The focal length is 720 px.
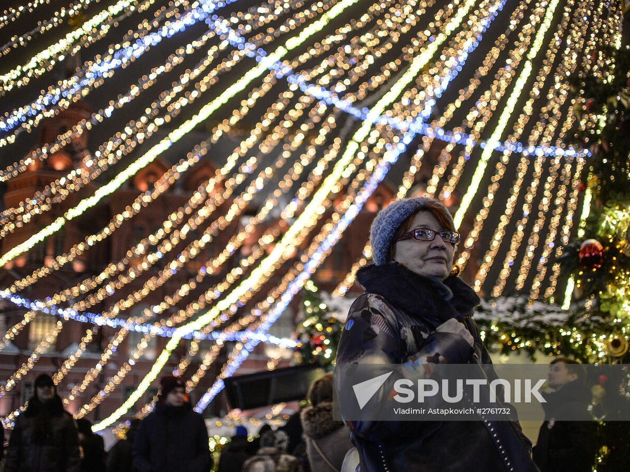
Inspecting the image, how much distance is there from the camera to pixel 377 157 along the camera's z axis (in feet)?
73.3

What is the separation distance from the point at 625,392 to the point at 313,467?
2.74 m

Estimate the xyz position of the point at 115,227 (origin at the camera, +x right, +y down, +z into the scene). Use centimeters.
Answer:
(-872, -37, 3135)

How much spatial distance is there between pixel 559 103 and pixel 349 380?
22.4 feet

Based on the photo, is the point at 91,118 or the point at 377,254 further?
the point at 91,118

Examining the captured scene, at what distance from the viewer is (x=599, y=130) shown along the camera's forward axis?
20.1 ft

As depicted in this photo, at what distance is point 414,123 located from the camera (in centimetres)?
904

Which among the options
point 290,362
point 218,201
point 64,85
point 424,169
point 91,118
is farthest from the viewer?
point 424,169

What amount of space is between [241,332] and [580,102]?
19518mm

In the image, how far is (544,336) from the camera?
691 centimetres

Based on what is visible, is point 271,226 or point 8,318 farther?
point 271,226

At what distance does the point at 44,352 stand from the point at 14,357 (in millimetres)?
1258

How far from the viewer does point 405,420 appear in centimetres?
224

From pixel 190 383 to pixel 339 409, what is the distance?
2743 centimetres

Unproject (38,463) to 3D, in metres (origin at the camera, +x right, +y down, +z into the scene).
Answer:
(-1.98, 1.63, 5.11)

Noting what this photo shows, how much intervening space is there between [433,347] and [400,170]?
36634 millimetres

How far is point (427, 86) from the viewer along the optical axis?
8.34m

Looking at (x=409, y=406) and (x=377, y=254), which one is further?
(x=377, y=254)

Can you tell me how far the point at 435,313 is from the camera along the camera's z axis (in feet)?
8.07

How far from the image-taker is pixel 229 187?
45.2ft

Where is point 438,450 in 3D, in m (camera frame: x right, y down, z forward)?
(0.39, 0.68, 2.26)

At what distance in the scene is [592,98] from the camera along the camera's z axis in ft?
19.9

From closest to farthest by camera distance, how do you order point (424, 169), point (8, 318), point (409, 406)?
point (409, 406)
point (8, 318)
point (424, 169)
